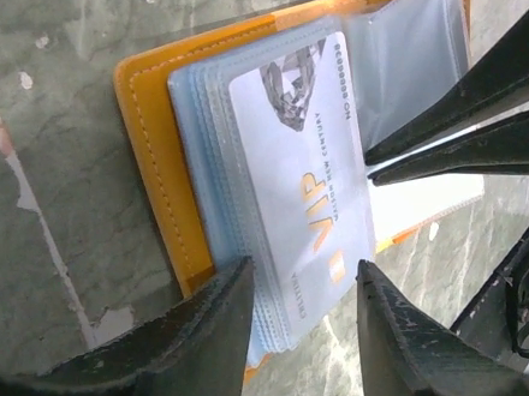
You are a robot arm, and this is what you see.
### Please check if the fingers are aligned to the pale credit card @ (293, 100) within 0.02 metres.
A. Yes
B. No
B

### I'd like the distance from the camera to the pale credit card.
A. 0.149 metres
B. 0.102 metres
A

